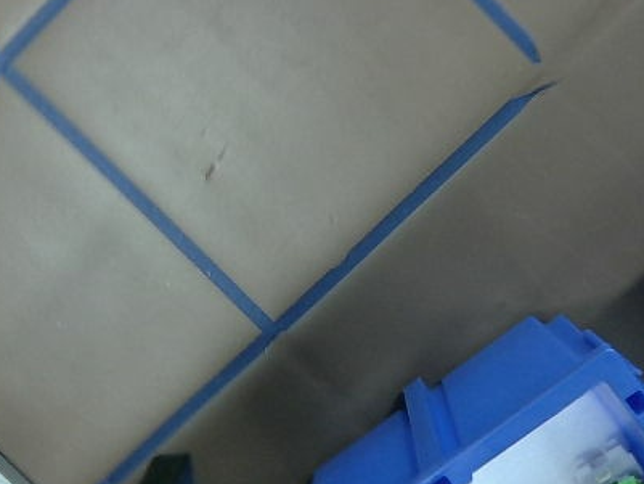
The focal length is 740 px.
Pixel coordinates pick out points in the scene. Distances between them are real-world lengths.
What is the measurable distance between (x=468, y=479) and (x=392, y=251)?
0.531 ft

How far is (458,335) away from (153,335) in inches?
7.62

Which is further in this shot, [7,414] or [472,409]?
[7,414]

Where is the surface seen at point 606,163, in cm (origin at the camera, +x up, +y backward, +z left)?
(4.8, -44.7, -17.3)

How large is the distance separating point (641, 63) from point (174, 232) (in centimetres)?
30.2

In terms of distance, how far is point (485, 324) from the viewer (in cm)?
46.5

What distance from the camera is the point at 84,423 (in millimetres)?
489

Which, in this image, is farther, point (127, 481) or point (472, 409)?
point (127, 481)

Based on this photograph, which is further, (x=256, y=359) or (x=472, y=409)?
(x=256, y=359)

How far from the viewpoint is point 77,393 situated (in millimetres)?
486

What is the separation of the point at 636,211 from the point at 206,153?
10.50 inches

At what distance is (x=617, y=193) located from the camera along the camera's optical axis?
449mm

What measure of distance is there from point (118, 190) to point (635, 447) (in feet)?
1.138

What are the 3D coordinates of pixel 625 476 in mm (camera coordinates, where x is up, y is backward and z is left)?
(-134, -420, -173)

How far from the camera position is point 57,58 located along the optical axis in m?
0.458

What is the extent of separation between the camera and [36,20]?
1.494 ft

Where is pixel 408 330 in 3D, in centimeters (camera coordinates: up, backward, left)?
(-5.6, -46.8, -5.5)

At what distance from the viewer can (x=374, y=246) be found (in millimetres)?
461

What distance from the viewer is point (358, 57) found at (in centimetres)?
44.7

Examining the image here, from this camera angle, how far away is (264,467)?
48.6 cm

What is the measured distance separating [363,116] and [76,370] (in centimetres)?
24.5
